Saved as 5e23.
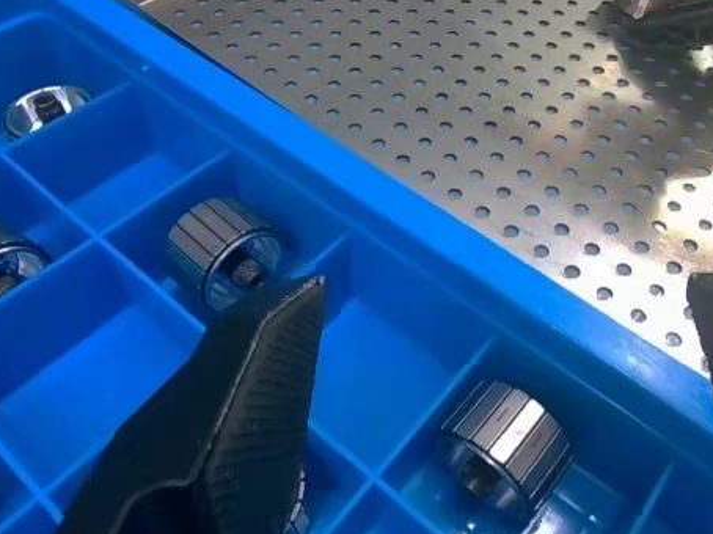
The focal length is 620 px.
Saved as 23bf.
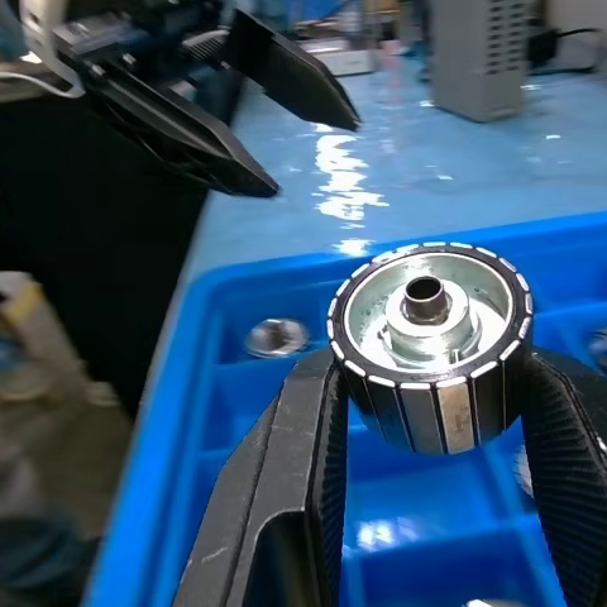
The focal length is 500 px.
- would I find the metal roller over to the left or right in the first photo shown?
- Right.
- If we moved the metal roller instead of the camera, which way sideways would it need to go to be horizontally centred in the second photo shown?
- Left.
